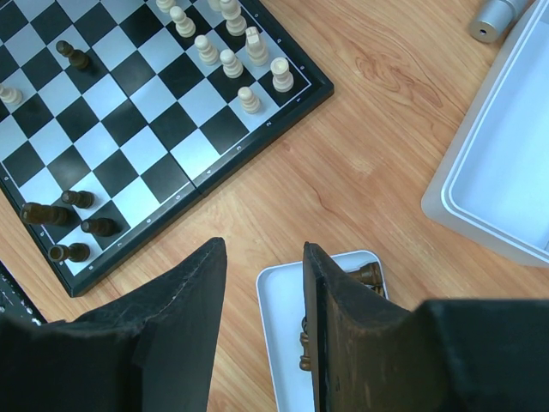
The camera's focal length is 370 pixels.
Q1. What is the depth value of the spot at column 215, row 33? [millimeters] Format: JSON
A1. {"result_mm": 318}

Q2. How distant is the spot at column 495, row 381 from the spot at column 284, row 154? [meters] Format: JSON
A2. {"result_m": 0.294}

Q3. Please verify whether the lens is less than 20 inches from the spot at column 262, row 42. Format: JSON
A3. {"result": true}

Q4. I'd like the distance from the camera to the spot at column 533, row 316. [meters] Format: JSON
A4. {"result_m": 0.033}

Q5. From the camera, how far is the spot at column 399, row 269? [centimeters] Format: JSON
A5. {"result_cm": 29.6}

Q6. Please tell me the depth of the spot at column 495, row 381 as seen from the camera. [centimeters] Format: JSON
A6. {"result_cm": 2.9}

